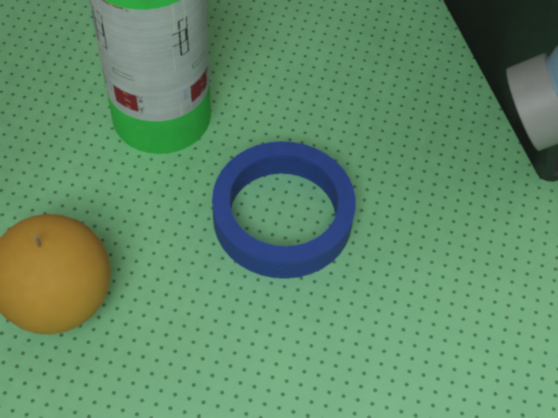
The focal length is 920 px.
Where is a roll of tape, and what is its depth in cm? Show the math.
Position in the image: (295, 165)
Edge pixels: (213, 209), (355, 209)
Span in the image = 355 - 213 = 142 px
Actual span ≈ 9.9 cm
Distance from the camera = focal length · actual span / span in the image = 920 · 9.9 / 142 = 64.1 cm
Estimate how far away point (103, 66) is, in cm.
63.8
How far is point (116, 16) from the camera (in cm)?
57.3
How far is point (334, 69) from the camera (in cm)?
74.1
